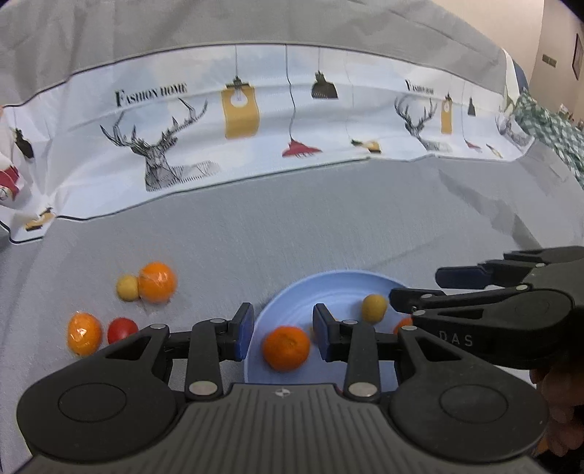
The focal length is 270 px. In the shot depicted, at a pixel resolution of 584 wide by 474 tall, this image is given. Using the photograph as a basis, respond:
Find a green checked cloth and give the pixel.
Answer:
(551,135)

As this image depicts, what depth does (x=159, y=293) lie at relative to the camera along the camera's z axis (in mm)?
230

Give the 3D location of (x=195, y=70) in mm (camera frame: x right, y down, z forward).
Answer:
(-155, -295, 376)

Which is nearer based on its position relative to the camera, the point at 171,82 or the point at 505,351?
the point at 505,351

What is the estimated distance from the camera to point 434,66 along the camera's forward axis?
21.26 inches

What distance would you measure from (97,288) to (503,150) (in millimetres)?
1200

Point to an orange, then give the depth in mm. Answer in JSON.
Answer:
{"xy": [287, 348], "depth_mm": 200}

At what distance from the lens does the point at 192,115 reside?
1.352 feet

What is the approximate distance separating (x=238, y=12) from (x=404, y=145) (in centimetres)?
45.3

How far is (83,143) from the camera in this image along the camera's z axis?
0.34m

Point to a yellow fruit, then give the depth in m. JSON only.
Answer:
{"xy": [127, 288], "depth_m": 0.231}

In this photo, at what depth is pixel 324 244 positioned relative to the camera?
32.4cm

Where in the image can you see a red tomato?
(122, 330)

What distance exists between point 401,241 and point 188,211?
0.28 m

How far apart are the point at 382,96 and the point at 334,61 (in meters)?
0.14

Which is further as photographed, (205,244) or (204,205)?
(204,205)

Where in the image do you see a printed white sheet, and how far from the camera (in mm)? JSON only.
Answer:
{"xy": [256, 117], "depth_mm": 447}

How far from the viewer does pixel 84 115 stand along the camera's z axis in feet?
1.04

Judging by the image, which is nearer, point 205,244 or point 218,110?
point 205,244

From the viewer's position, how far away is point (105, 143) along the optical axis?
368mm

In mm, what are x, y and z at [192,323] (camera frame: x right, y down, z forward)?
(-88, 75, 236)

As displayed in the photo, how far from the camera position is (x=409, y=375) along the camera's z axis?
0.07 m
